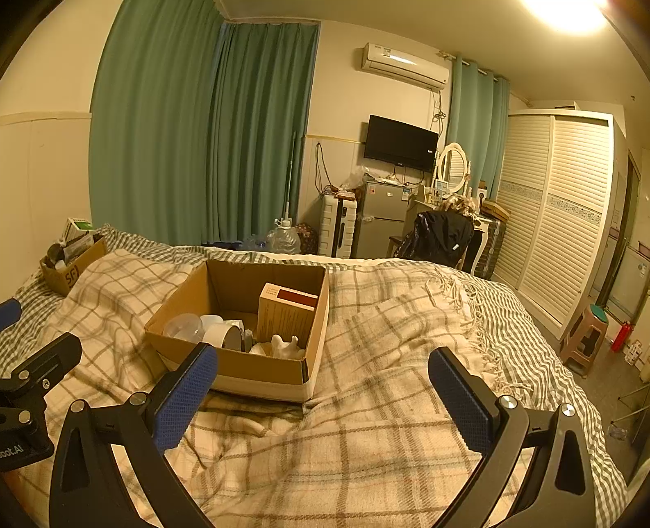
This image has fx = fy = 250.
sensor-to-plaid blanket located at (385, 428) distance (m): 0.19
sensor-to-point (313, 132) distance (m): 2.17
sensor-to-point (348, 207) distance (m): 2.01
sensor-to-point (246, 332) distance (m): 0.38
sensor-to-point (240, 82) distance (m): 1.90
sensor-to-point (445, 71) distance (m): 1.81
